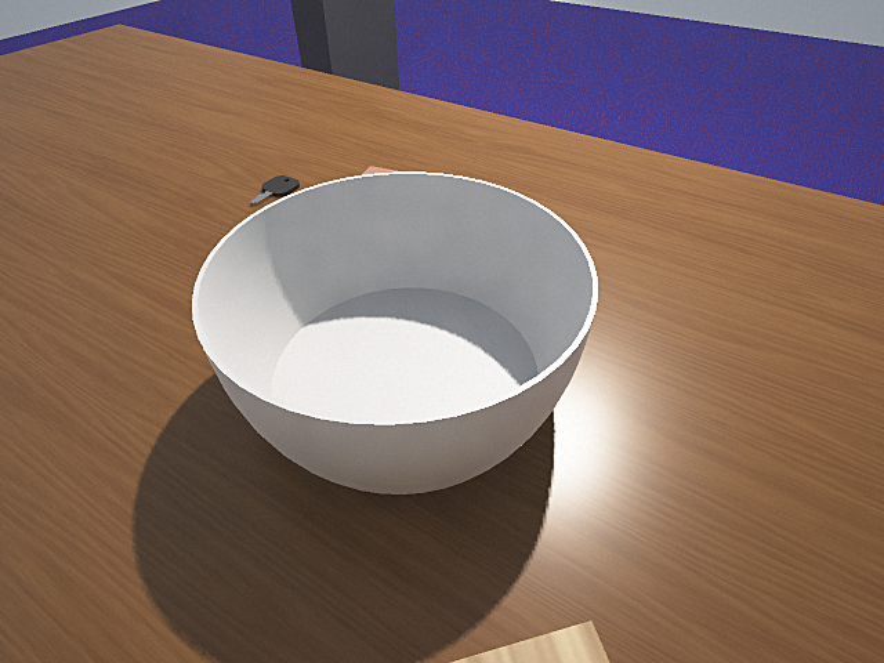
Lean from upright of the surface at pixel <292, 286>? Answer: About 16 deg
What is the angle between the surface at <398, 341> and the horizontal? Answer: About 0 deg
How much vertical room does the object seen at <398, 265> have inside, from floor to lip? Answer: About 70 mm
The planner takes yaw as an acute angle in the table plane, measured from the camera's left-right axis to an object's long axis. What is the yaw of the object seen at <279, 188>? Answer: About 59 deg
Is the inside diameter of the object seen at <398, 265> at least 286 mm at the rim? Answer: No
